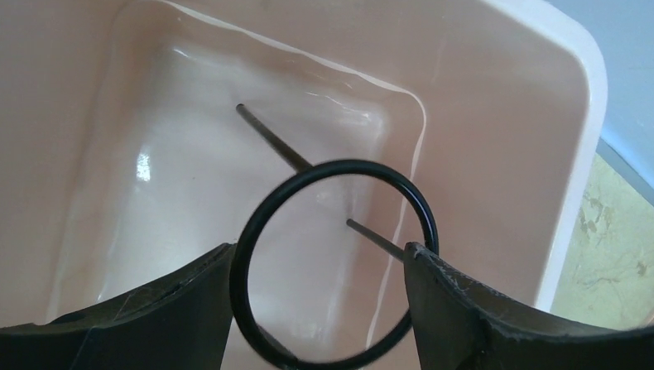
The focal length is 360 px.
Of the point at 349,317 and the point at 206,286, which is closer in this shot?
the point at 206,286

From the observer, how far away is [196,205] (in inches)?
9.00

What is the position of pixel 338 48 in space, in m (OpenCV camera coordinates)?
(0.006, -0.072, 0.188)

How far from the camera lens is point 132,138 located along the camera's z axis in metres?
0.212

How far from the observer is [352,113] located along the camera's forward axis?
0.260m

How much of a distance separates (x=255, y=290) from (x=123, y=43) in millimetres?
170

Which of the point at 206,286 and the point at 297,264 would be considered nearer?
the point at 206,286

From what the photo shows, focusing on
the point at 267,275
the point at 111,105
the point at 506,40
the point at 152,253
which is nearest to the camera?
the point at 506,40

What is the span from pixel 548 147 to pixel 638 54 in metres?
0.179

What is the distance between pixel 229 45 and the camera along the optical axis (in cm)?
20.9

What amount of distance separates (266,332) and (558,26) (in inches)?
9.62

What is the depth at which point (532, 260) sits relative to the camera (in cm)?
15.5

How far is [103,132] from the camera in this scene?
20.2 cm

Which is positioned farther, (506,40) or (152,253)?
(152,253)

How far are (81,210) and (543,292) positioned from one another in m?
0.242

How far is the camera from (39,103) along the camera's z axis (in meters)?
0.136

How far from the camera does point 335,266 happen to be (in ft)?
0.879

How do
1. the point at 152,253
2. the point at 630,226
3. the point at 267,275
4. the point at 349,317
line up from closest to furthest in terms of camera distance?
the point at 152,253, the point at 267,275, the point at 349,317, the point at 630,226

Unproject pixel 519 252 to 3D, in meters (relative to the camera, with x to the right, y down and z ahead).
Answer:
(0.090, 0.031, 0.161)

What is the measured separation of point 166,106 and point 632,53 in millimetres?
328

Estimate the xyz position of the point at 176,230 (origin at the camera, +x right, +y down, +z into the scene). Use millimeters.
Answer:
(-94, 29, 226)

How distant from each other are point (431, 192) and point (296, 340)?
0.148 metres

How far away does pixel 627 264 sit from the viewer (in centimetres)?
40.0
